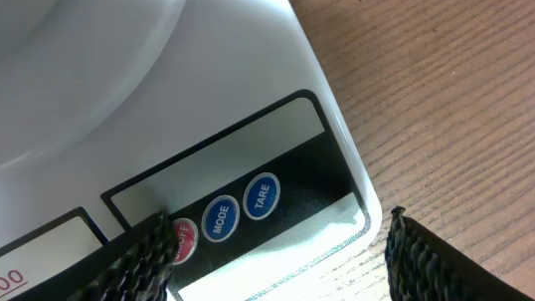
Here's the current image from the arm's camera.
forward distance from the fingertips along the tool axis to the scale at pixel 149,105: 1.1 cm.
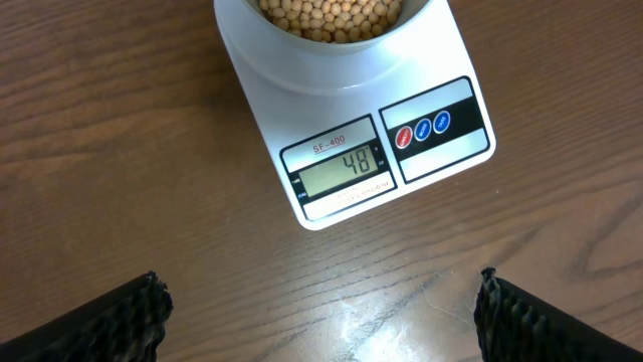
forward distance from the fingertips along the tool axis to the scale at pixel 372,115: 14.8 cm.
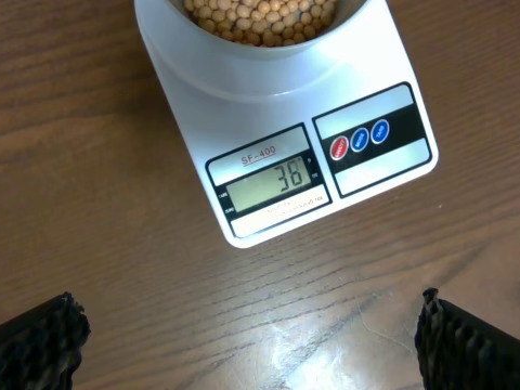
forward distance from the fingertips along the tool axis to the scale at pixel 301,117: 15.0 cm.
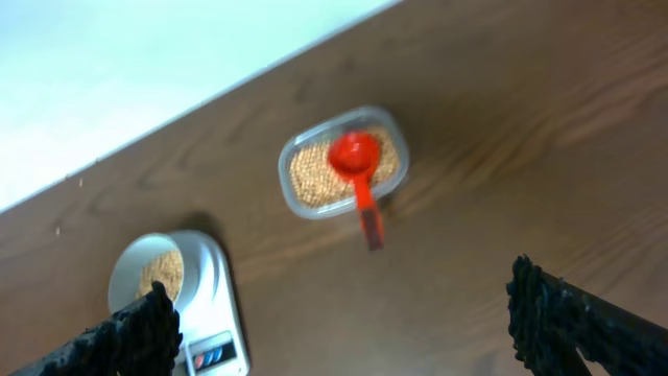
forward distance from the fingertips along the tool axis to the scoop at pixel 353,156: 33.2 cm.
